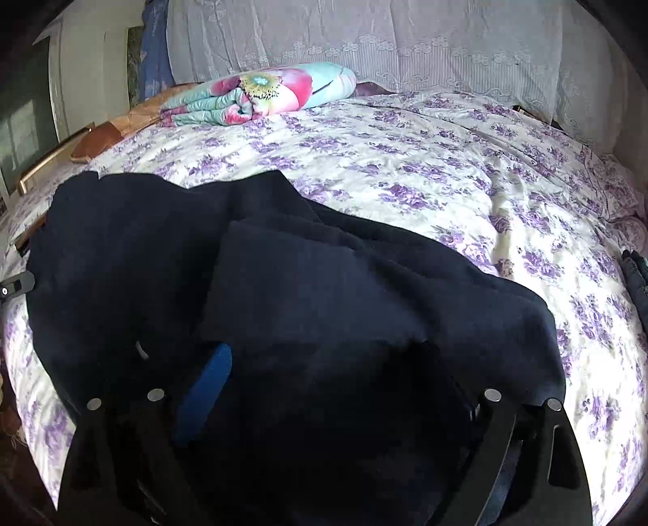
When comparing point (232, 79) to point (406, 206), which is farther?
point (232, 79)

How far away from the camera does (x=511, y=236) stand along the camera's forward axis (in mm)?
194

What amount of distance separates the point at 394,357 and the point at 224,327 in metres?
0.07

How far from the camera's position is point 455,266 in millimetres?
130

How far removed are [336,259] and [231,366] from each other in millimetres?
67

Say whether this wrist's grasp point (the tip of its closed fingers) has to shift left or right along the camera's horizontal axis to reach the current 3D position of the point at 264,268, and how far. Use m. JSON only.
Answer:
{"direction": "left", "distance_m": 0.028}

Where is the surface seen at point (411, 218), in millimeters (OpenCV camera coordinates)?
(72, -48, 199)

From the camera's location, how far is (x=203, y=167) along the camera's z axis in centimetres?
27.6

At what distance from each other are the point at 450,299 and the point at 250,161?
11.49 inches

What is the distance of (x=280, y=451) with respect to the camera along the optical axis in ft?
0.26

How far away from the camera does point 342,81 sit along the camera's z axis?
54.1cm

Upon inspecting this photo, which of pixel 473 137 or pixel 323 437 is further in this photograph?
pixel 473 137

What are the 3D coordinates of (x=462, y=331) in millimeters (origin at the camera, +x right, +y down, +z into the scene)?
(63, 26, 101)

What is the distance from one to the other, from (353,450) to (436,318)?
0.07 meters

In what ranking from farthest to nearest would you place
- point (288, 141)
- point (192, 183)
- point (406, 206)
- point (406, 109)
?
point (406, 109) > point (288, 141) > point (192, 183) > point (406, 206)

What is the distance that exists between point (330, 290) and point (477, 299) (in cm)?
7.6

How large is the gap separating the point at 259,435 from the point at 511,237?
256mm

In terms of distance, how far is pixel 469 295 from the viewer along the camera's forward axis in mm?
112

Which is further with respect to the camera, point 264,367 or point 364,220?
point 364,220

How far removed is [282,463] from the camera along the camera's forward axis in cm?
7.5

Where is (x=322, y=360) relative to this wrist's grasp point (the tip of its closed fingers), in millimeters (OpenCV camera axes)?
(-3, -2, -31)

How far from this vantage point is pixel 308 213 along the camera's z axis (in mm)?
183

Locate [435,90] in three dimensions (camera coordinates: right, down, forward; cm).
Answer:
(29.3, -49.3, 48.2)

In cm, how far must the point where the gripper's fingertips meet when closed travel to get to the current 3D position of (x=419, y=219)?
13.4

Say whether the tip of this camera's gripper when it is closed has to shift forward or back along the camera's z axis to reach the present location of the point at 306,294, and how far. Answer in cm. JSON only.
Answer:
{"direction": "back", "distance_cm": 2.5}

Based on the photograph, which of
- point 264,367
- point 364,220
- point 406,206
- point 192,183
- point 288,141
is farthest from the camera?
point 288,141

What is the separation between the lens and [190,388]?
0.07 metres
